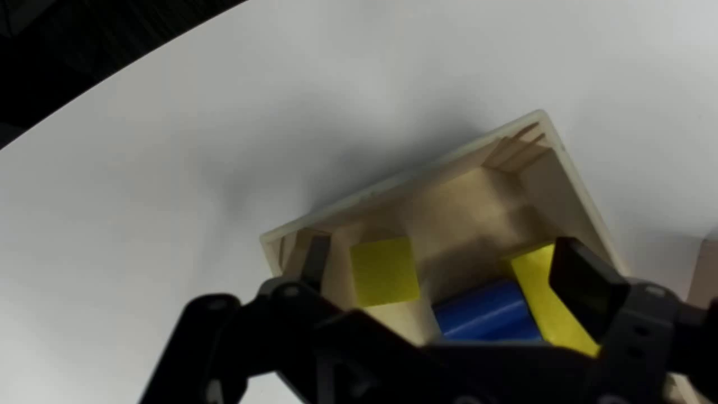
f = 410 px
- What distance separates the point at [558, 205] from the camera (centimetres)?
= 18.7
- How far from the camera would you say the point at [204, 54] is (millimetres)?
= 260
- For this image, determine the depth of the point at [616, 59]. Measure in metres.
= 0.231
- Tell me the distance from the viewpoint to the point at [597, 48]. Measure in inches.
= 9.2
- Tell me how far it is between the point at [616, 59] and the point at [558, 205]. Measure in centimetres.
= 10.7
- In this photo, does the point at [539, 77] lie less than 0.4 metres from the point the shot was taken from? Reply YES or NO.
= YES.
